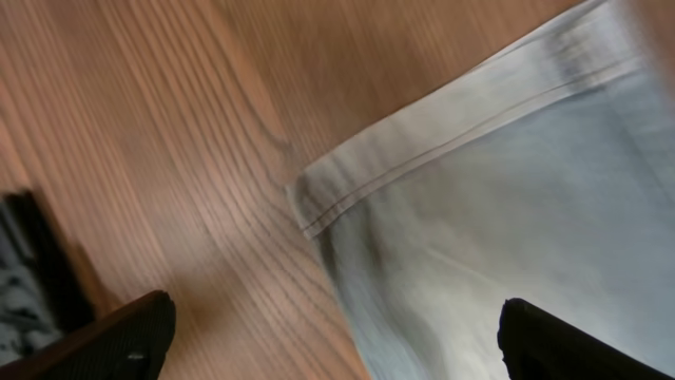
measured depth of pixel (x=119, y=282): 25.1 centimetres.
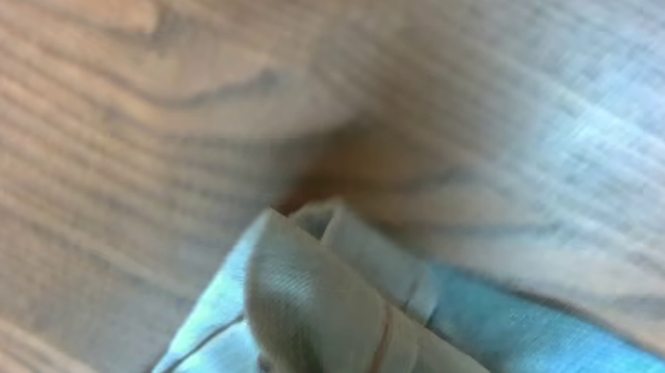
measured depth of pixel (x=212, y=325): 17.4 centimetres.
